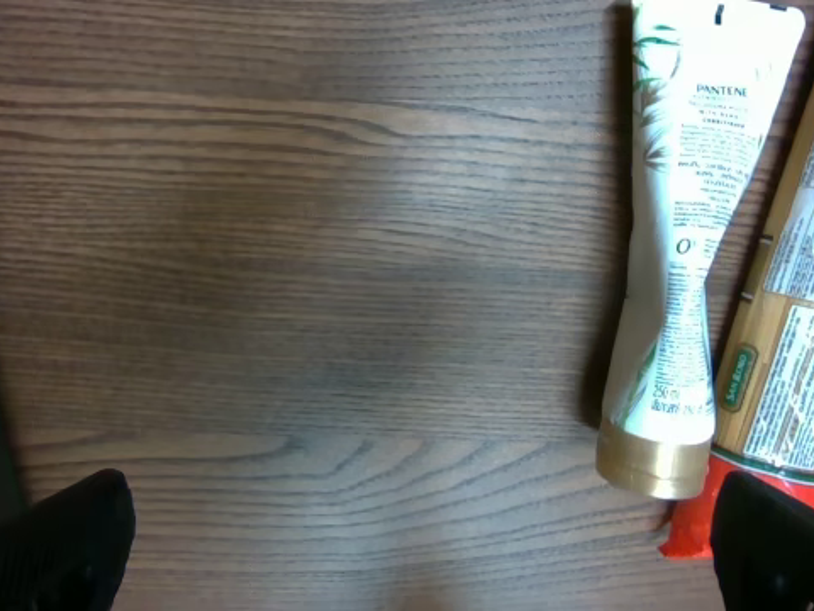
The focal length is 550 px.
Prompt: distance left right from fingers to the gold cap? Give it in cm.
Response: Probably 10.2 centimeters right.

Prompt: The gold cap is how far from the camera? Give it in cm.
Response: The camera is 23.5 centimeters from the gold cap.

